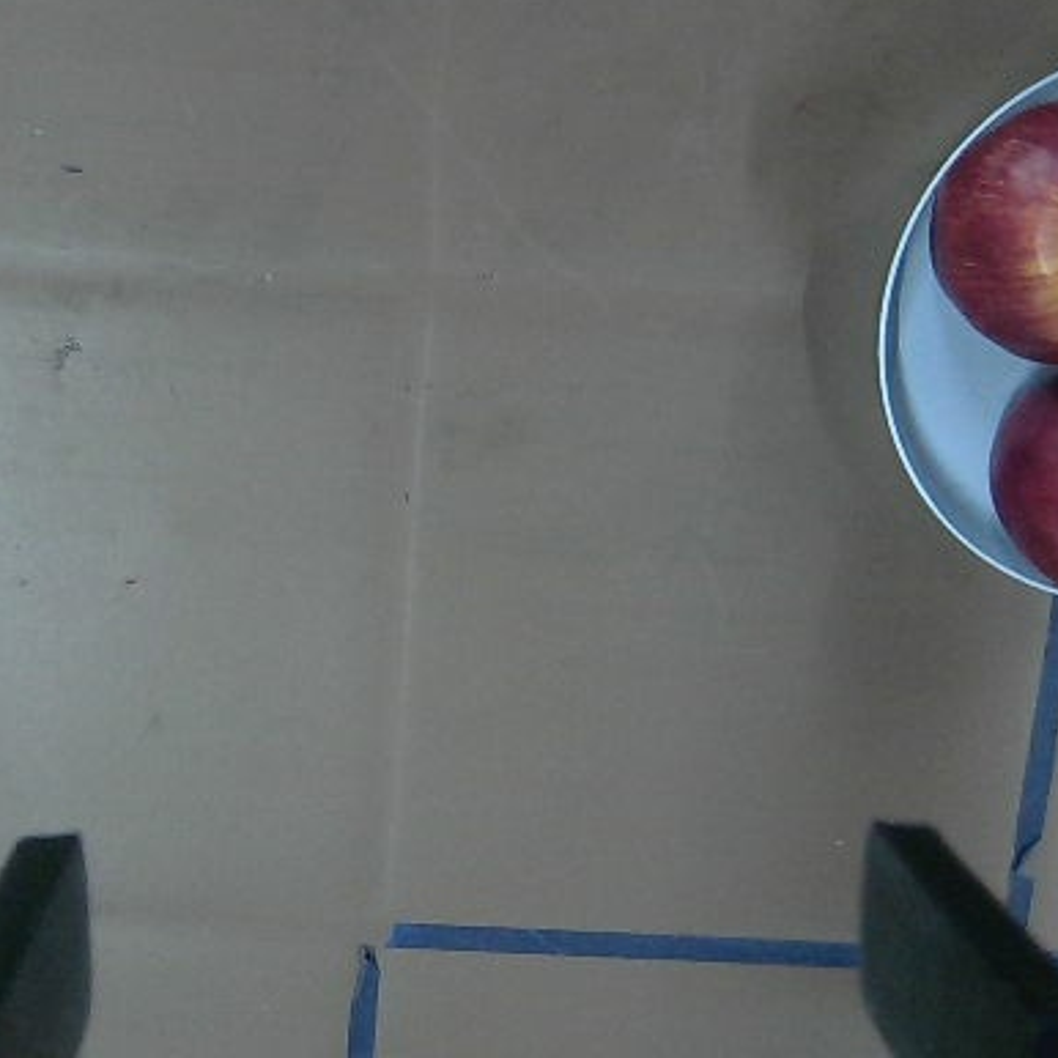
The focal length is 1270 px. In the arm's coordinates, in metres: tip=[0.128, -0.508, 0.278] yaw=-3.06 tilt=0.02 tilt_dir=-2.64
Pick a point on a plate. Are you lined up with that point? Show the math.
Plate: pixel (936, 426)
Where the gripper would land: (401, 496)
Error right in the image: about 0.177 m
Error up in the image: about 0.021 m
Image right, in the arm's axes = (cos(yaw), sin(yaw)) = (cos(-3.06), sin(-3.06)) = (-0.997, -0.082)
Image up, in the arm's axes = (-sin(yaw), cos(yaw)) = (0.082, -0.997)
Move = error right * image right + error up * image up = 0.177 * (-0.997, -0.082) + 0.021 * (0.082, -0.997) = (-0.175, -0.035) m
New position = tip + move = (0.128, -0.508) + (-0.175, -0.035) = (-0.047, -0.543) m
Distance to move = sqrt((-0.175)^2 + (-0.035)^2) = 0.178 m
Lined up (within 0.02 m)? 0.178 >= 0.02, so no
